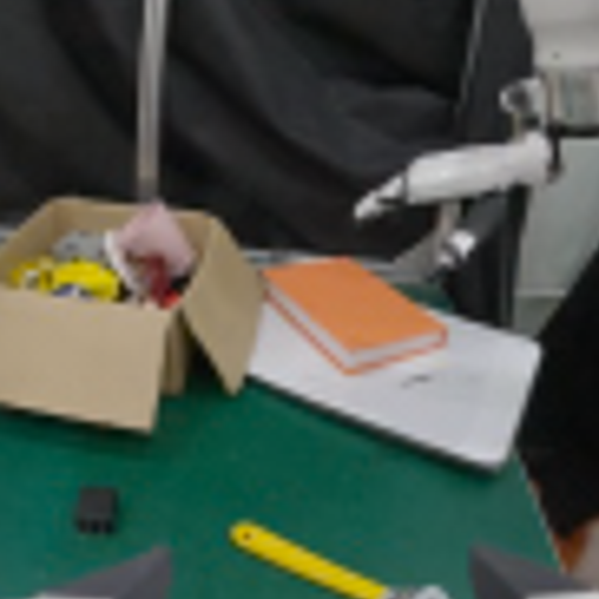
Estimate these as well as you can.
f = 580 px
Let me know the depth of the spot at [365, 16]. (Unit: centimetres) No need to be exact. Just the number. 81
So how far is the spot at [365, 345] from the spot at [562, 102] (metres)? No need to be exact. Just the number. 0.37
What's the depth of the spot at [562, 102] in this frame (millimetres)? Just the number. 430
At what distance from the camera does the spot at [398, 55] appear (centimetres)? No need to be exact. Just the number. 84
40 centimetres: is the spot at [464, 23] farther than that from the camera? Yep.
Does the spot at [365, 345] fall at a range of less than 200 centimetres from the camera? Yep.
